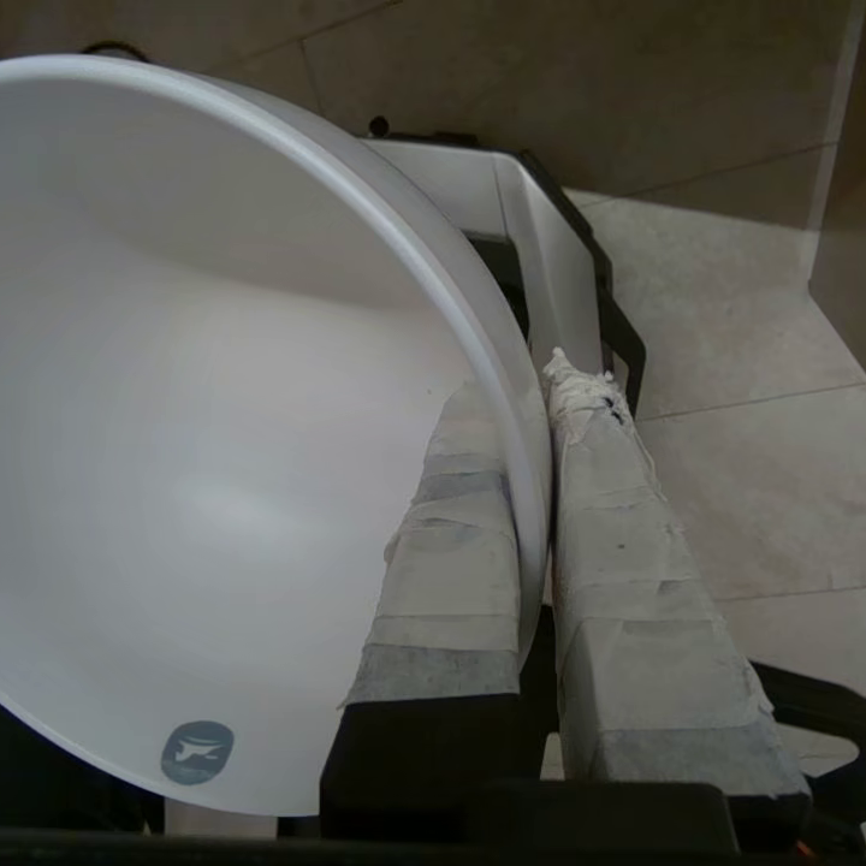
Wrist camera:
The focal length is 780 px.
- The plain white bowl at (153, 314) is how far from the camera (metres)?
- 0.163 metres
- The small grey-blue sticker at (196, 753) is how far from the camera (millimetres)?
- 160 millimetres
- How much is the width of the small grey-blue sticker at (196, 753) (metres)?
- 0.013 metres
